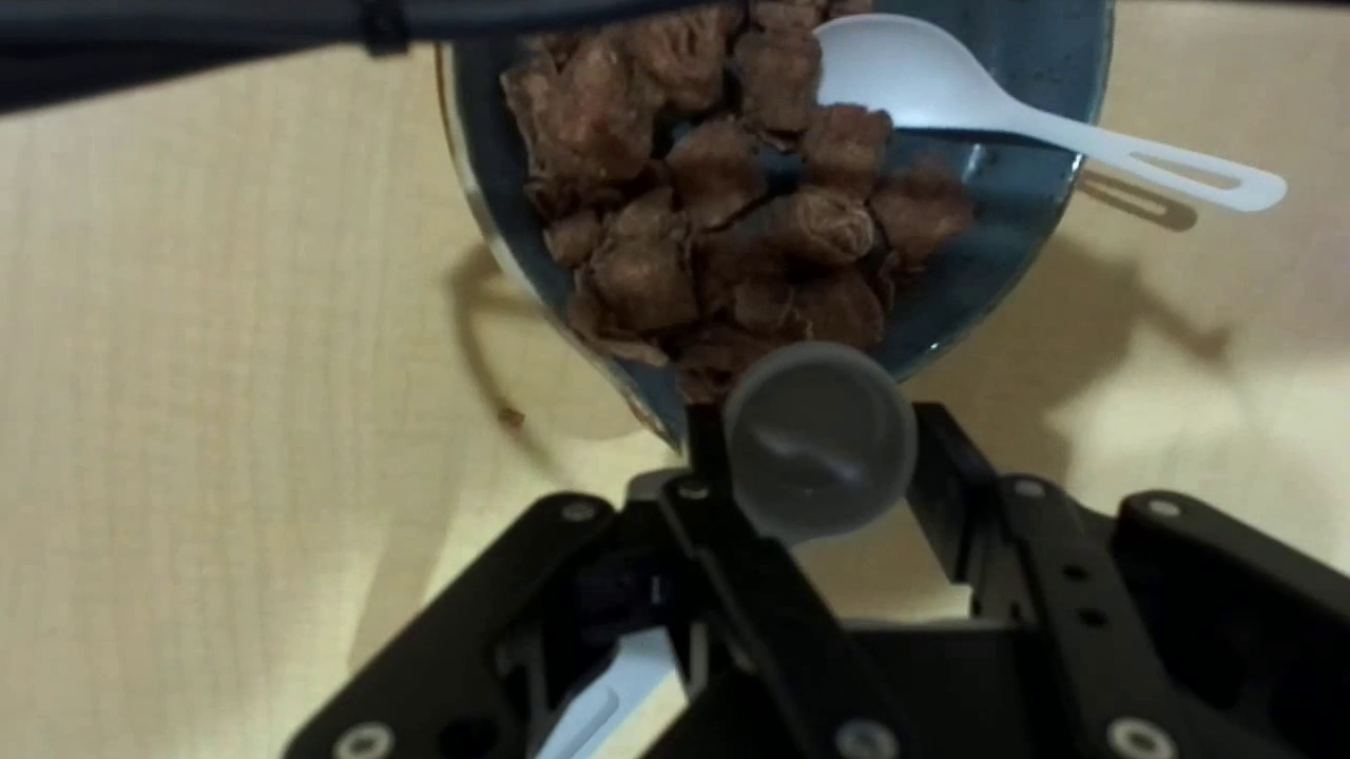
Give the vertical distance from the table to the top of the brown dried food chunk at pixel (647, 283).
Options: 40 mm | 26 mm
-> 40 mm
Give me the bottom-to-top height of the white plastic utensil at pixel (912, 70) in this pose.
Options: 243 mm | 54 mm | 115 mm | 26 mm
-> 54 mm
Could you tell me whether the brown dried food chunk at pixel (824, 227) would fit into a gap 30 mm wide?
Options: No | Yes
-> Yes
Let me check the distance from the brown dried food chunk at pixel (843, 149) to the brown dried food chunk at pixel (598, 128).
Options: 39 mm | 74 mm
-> 74 mm
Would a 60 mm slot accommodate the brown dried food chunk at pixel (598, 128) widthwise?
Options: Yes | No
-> Yes
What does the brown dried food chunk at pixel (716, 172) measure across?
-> 24 mm
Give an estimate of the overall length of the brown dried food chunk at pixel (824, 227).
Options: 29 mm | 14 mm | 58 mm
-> 29 mm
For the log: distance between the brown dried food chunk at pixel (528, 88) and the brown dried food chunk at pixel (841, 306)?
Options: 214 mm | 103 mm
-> 103 mm
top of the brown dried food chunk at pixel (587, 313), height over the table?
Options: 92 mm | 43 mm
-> 43 mm
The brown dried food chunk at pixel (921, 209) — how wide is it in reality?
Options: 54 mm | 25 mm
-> 25 mm
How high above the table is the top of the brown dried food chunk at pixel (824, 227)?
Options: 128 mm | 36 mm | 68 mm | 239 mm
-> 36 mm
